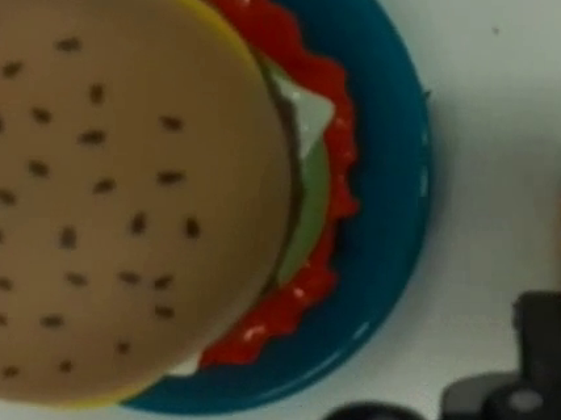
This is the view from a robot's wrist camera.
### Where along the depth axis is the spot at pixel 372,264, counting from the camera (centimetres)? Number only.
17.9

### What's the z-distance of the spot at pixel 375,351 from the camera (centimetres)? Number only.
19.4

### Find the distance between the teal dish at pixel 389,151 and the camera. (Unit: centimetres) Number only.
17.5

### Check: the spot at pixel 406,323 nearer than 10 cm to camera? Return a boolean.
false

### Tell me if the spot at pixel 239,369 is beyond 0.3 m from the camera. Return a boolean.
false

